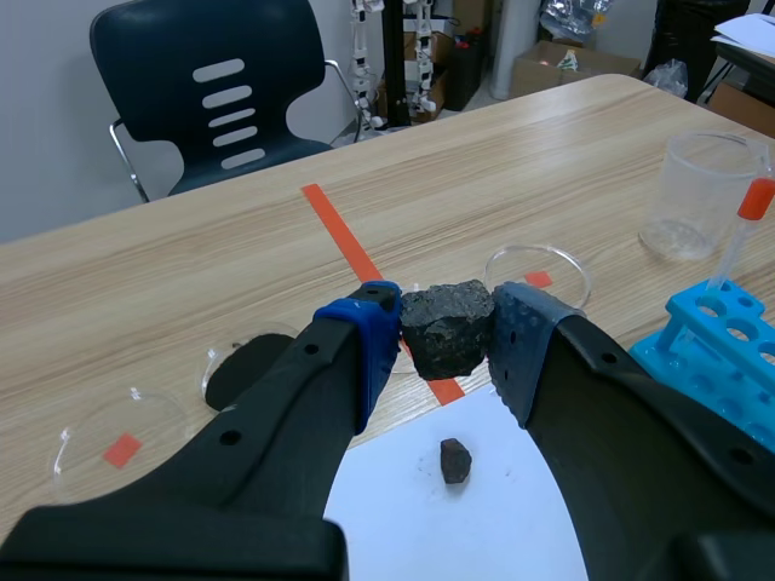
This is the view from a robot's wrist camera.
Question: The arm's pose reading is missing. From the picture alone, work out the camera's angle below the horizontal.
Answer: 45 degrees.

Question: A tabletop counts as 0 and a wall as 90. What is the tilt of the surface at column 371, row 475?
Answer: 1 degree.

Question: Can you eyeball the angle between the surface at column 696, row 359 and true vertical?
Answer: 80 degrees.

